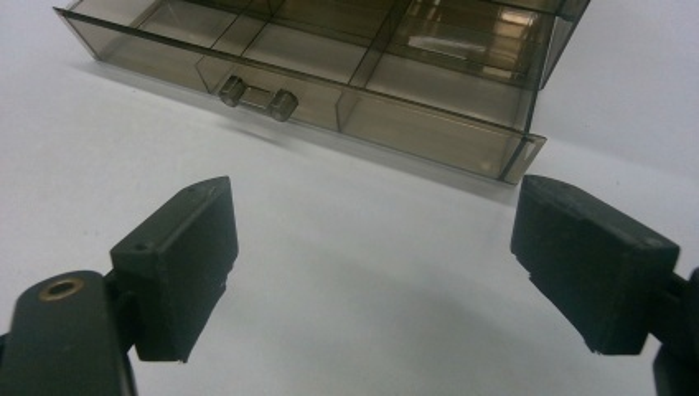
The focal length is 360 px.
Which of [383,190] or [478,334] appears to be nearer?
[478,334]

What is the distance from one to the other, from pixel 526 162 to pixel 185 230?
11.9 centimetres

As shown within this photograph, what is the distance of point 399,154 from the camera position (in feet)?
0.52

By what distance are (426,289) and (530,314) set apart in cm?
3.6

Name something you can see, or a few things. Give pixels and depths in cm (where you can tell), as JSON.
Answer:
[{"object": "drawer handle", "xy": [258, 98], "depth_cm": 15.5}, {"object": "smoked organiser box", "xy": [347, 75]}]

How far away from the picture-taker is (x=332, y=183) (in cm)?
15.1

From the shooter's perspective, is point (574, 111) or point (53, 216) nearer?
point (53, 216)

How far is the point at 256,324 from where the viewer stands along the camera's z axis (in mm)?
123

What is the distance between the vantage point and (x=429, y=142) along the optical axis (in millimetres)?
144

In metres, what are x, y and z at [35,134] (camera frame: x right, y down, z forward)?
(-0.150, -0.031, 0.171)

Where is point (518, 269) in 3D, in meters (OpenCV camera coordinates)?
(0.062, 0.026, 0.129)

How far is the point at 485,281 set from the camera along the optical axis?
0.13m

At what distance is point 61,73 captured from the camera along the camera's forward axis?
0.19 meters

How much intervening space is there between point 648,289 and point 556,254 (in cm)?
1.8

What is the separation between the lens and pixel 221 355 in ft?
0.39

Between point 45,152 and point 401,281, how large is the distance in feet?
0.56

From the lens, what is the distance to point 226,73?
15.8 centimetres

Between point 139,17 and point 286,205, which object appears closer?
point 286,205
